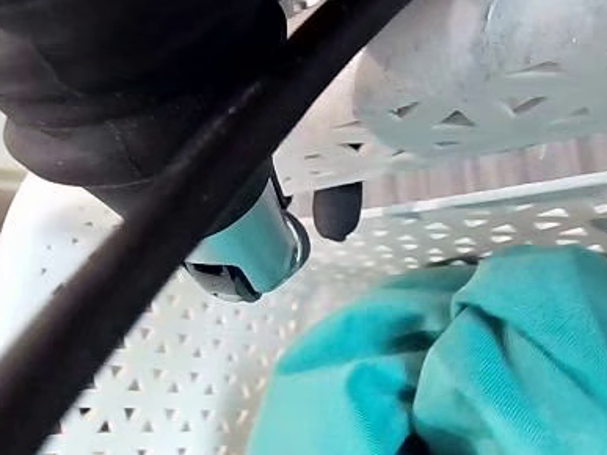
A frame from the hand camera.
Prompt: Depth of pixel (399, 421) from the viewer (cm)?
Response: 12.3 cm

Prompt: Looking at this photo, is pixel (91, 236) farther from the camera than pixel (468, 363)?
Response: yes

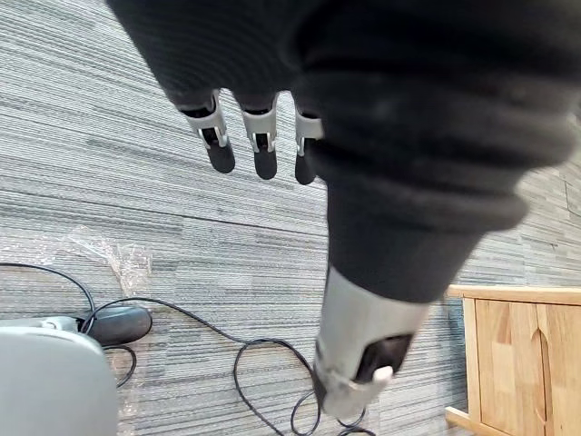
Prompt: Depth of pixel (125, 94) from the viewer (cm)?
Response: 58.5 cm

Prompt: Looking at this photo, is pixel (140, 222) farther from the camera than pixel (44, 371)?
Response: yes

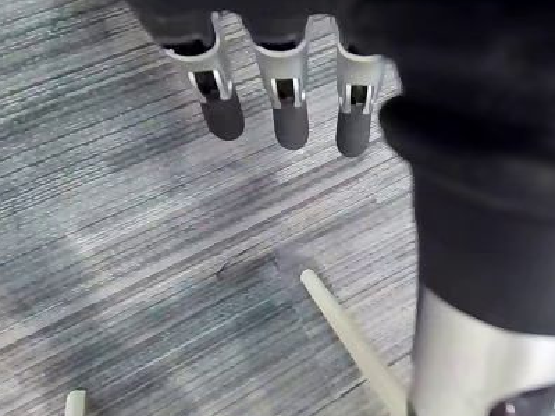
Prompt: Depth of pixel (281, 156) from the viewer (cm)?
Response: 56.5 cm

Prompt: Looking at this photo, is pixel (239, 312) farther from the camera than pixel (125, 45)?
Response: yes

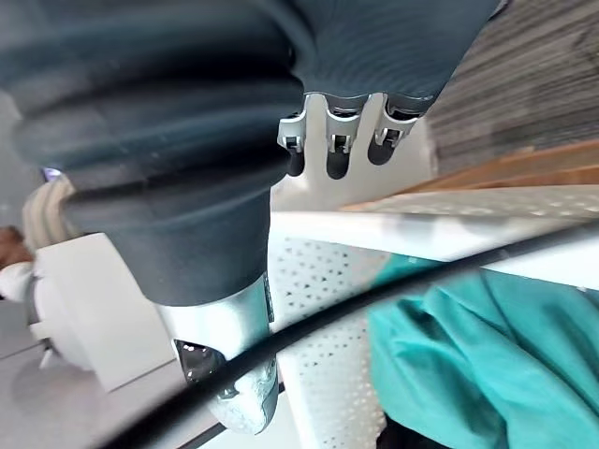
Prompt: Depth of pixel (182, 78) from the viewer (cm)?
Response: 4.0 cm

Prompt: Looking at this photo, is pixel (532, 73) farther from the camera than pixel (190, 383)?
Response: yes

